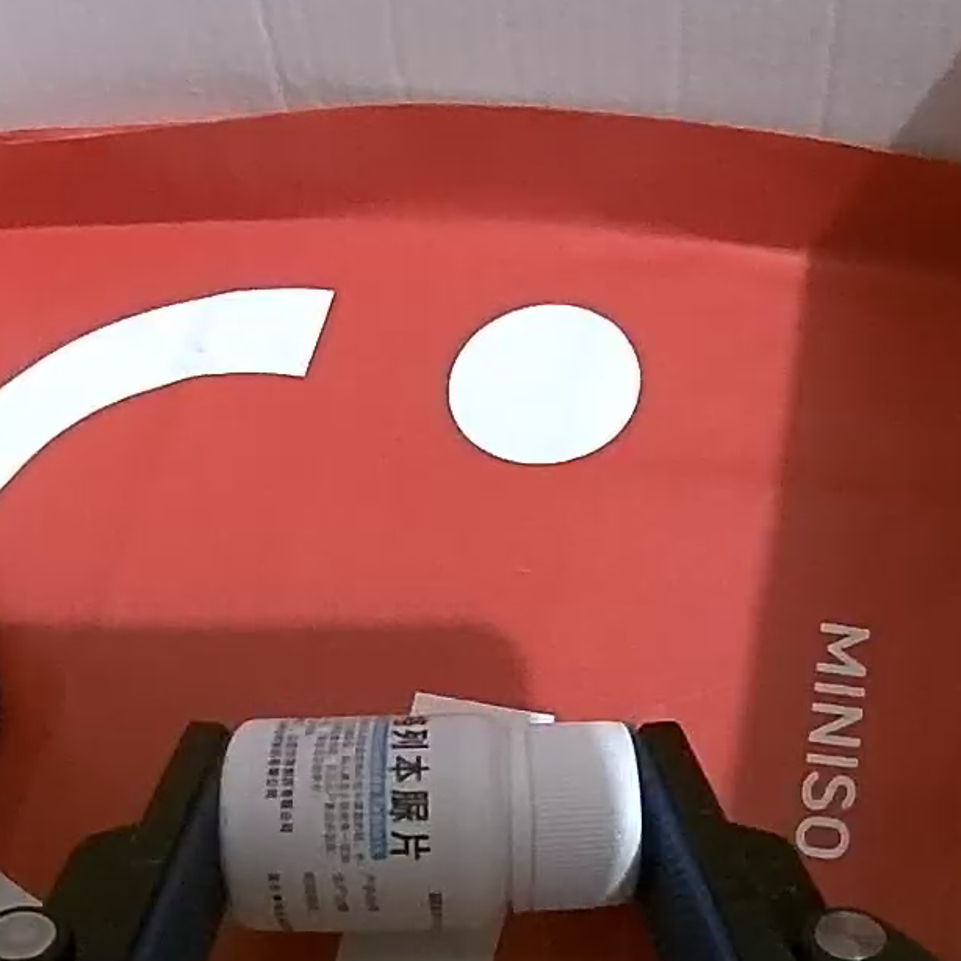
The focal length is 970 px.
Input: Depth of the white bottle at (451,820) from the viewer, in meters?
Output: Depth: 0.10 m.
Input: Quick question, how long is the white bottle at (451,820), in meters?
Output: Best guess, 0.04 m.
